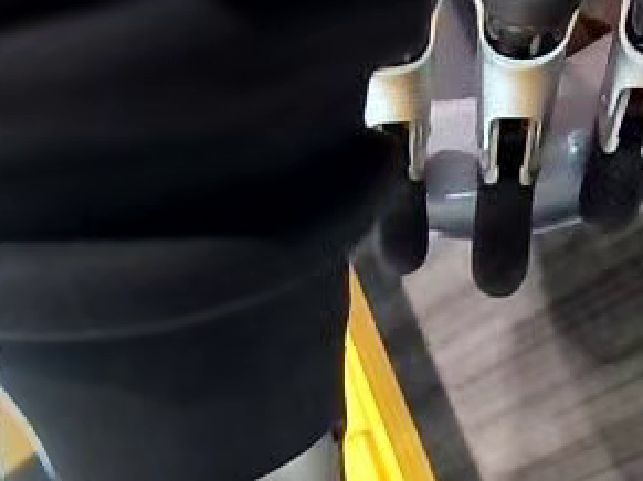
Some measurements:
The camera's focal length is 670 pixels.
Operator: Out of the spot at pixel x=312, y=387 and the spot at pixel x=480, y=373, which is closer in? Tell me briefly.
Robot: The spot at pixel x=312, y=387.
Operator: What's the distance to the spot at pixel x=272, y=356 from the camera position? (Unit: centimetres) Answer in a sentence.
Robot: The camera is 6.3 cm from the spot at pixel x=272, y=356.
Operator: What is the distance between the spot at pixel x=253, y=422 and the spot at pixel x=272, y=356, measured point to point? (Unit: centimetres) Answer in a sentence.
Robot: It comes to 0.7 cm.
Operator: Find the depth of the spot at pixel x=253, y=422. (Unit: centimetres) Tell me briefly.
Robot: Roughly 6.4 cm.
